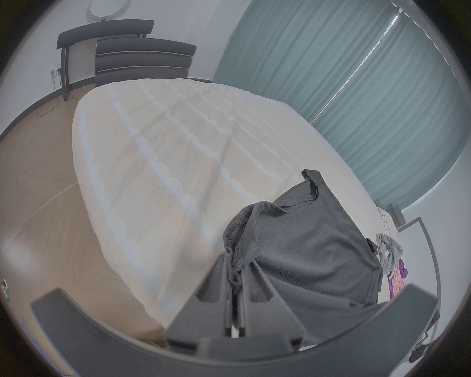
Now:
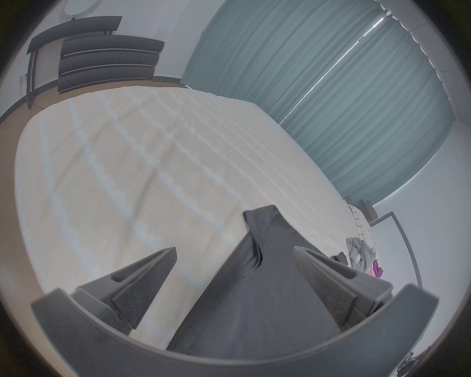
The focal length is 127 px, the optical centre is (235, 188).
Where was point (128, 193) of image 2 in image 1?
[211, 148]
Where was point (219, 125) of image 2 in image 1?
[264, 116]
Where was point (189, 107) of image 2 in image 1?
[238, 100]
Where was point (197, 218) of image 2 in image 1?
[265, 175]
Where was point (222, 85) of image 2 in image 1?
[252, 87]
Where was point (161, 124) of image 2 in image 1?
[222, 109]
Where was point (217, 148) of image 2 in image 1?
[267, 132]
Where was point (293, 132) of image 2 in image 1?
[323, 132]
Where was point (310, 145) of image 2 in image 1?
[340, 146]
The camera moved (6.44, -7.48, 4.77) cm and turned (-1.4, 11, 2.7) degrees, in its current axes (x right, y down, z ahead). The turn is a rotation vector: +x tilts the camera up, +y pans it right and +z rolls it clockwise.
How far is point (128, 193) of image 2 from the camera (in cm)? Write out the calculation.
In image 1: (211, 148)
Lens distortion: too large to triangulate
Depth by eye ≈ 14.0 cm
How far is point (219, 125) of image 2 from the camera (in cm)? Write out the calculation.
In image 1: (264, 116)
Lens distortion: too large to triangulate
Depth by eye ≈ 39.4 cm
